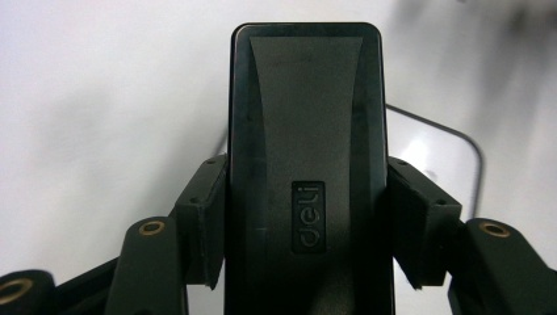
Q: How long is the small dark badge, measured along its longest visible side?
A: 1.8cm, roughly.
